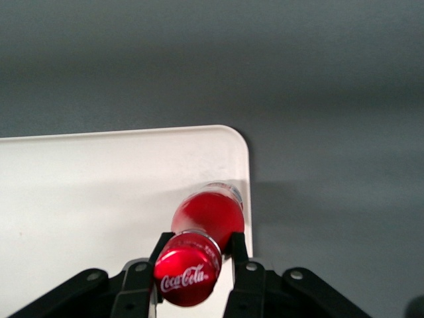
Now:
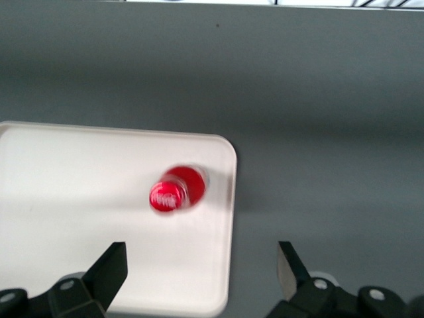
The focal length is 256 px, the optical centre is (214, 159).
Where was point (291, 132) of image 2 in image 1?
[318, 106]
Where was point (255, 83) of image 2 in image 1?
[261, 46]
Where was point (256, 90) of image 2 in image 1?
[263, 56]
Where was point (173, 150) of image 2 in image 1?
[167, 150]
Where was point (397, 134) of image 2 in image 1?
out of view
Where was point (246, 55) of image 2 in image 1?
[244, 10]
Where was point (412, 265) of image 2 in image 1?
out of view
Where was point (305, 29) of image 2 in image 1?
out of view
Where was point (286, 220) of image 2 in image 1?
[322, 222]
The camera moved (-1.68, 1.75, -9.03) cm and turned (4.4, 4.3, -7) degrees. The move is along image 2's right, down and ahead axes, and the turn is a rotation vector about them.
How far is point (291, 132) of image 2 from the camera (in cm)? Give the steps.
In image 1: (318, 106)
Lens distortion: small
With the camera's turn undone = (318, 106) rotated by (-4.4, -4.3, 7) degrees = (300, 139)
Disparity in x = 300 - 291 = 9 px, too small to triangulate
Estimated depth ≈ 39.5 cm
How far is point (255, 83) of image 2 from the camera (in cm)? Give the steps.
In image 1: (261, 46)
Lens distortion: small
With the camera's turn undone = (261, 46) rotated by (-4.4, -4.3, 7) degrees = (252, 75)
Disparity in y = 75 - 83 = -8 px, too small to triangulate
Estimated depth ≈ 39.6 cm
